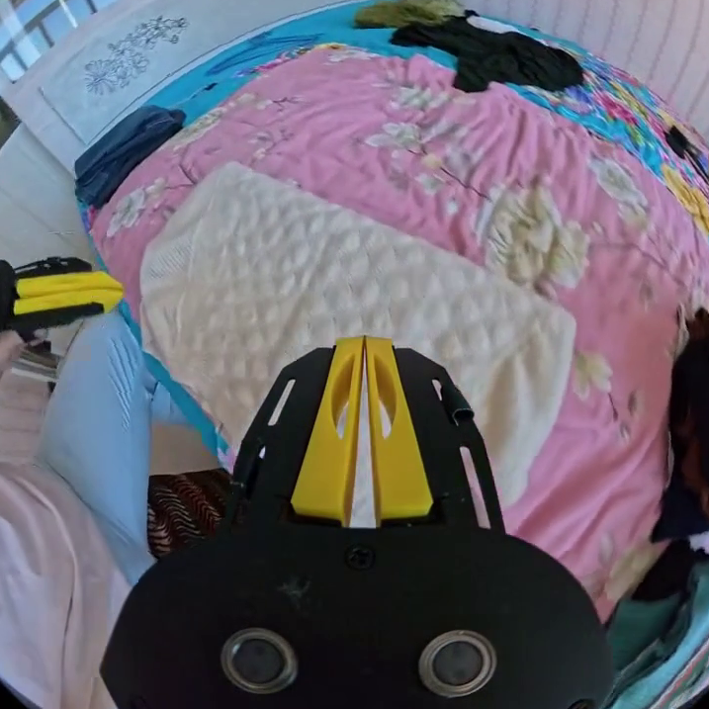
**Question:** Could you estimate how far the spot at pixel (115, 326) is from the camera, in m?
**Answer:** 0.386 m

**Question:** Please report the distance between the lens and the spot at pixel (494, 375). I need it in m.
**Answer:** 0.221 m

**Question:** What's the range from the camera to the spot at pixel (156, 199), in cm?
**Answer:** 37.7 cm

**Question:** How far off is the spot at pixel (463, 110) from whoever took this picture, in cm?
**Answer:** 34.3 cm

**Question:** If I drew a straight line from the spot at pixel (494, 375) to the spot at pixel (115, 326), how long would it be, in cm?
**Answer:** 57.1 cm

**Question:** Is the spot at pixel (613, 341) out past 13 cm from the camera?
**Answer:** yes

